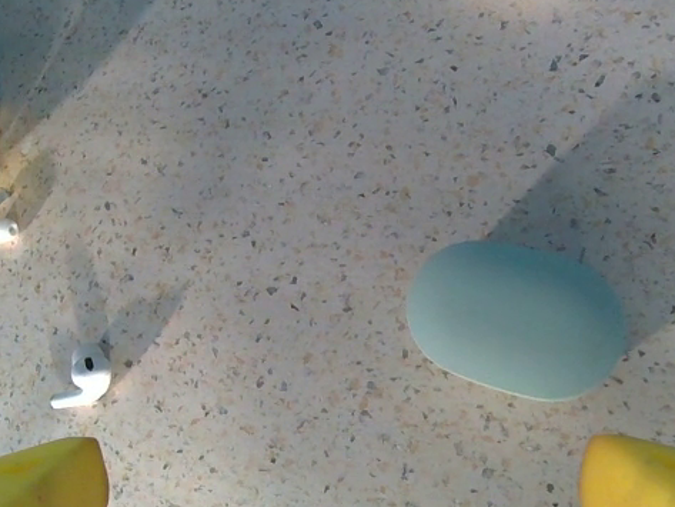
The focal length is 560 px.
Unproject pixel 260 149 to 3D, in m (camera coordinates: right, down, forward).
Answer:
(-0.032, -0.043, 0.231)

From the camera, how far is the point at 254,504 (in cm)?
19.5

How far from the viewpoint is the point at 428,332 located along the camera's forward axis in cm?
16.2

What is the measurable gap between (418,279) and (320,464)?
7.4 centimetres

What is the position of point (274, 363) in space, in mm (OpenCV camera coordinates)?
(-23, 40, 205)

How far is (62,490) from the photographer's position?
0.261ft

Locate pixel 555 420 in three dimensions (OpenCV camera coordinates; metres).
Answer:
(0.065, 0.050, 0.166)

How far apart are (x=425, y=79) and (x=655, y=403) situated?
133 millimetres

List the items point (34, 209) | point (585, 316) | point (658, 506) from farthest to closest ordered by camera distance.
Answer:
point (34, 209) > point (585, 316) > point (658, 506)

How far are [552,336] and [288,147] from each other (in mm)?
126

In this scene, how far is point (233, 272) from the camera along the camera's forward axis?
0.22 metres

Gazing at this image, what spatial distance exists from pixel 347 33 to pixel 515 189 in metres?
0.10

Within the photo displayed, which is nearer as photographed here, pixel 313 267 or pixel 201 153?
pixel 313 267

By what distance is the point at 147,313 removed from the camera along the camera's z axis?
232 mm

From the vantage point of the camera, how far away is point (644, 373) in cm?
16.1

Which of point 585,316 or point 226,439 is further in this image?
point 226,439

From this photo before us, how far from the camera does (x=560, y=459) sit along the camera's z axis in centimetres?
16.3

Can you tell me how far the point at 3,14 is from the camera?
1.061 feet

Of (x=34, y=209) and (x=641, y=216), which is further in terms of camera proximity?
(x=34, y=209)

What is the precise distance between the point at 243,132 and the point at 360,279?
0.09 m

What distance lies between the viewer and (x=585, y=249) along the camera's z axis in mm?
175

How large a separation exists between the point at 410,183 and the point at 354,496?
0.357 feet

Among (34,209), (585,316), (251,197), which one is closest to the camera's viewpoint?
(585,316)
